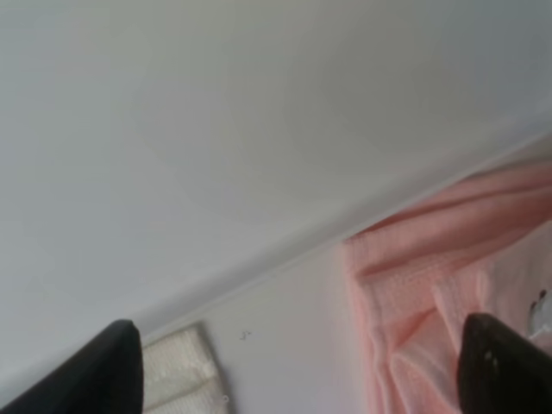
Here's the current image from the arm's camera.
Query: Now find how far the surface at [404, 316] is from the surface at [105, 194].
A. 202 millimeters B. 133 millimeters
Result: B
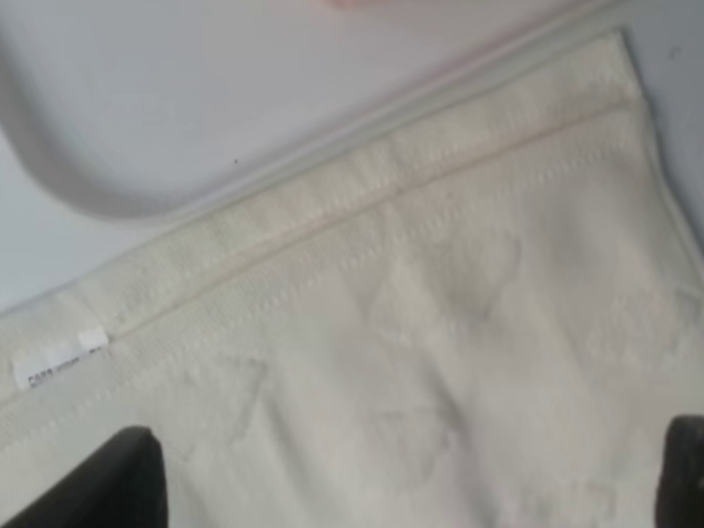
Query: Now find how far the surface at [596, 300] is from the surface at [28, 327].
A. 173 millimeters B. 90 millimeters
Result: A
